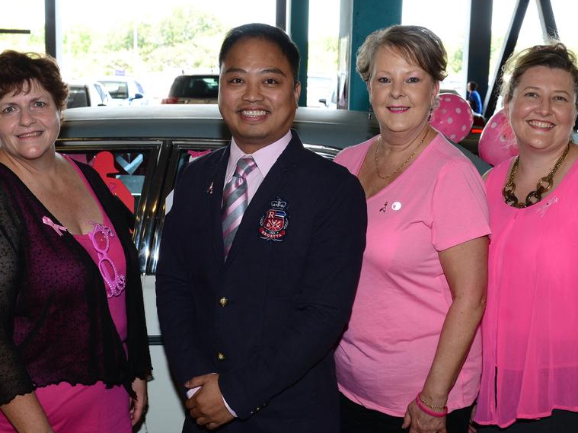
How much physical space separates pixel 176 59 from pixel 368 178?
1292 inches

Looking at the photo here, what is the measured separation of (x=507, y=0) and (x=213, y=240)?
23918 mm

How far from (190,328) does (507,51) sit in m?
14.8

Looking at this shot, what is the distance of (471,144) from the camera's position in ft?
14.2

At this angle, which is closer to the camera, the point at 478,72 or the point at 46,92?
the point at 46,92

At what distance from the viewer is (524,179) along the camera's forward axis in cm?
202

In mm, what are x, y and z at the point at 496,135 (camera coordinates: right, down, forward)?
(816, -318, 2882)

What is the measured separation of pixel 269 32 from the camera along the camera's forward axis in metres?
1.70

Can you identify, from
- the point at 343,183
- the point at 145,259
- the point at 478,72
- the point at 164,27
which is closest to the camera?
the point at 343,183

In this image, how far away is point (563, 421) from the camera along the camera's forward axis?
194 centimetres

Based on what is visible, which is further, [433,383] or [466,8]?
[466,8]

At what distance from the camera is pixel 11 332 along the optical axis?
170 cm

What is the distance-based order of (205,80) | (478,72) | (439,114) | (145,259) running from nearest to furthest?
(145,259), (439,114), (205,80), (478,72)

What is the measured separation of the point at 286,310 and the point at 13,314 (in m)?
0.65

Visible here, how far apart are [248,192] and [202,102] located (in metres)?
11.4

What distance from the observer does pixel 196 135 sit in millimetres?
2812

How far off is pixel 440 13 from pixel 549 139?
80.0 ft

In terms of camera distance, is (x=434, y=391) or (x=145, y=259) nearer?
(x=434, y=391)

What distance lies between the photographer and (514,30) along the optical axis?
15.3 m

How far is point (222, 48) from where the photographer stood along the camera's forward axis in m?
1.75

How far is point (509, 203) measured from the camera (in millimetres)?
2005

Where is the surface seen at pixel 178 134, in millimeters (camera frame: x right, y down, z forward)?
(-429, -319, 2815)

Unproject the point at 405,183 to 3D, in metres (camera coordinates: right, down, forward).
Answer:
(0.30, -0.08, 1.86)
